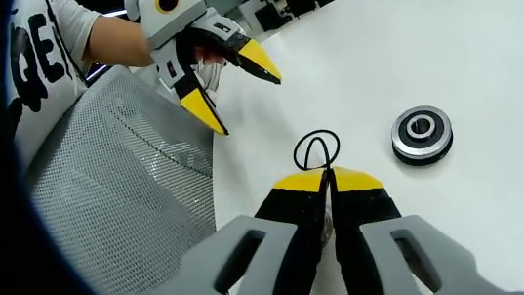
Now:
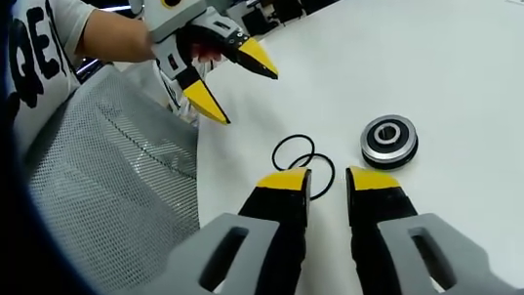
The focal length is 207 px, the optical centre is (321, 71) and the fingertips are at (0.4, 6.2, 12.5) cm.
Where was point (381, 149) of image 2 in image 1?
[414, 144]
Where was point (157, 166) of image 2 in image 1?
[173, 166]
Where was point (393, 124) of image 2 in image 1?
[427, 116]
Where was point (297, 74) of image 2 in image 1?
[312, 70]
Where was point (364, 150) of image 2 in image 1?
[395, 145]
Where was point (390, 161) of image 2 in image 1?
[424, 157]
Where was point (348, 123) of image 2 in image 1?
[375, 116]
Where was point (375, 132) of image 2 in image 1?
[407, 125]
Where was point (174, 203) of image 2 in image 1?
[191, 204]
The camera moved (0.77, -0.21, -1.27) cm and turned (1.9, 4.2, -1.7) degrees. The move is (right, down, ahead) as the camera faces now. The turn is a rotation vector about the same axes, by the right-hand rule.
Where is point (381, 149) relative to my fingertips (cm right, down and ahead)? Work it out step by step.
In image 1: (414, 144)
Lens distortion: too large to triangulate
Depth by eye ≈ 13.2 cm
Right of the camera ≈ 4.1 cm
Down from the camera ≈ 5.4 cm
From the fingertips = (right, down, depth) - fingertips = (4.1, 5.4, 13.2) - (0.4, 6.2, 12.5) = (3.7, -0.8, 0.7) cm
Between the fingers? maybe
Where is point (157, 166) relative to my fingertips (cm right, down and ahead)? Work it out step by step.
In image 1: (173, 166)
Lens distortion: too large to triangulate
Depth by eye ≈ 16.7 cm
Right of the camera ≈ -19.4 cm
Down from the camera ≈ 11.2 cm
From the fingertips = (right, down, depth) - fingertips = (-19.4, 11.2, 16.7) - (0.4, 6.2, 12.5) = (-19.8, 5.0, 4.2) cm
Between the fingers? no
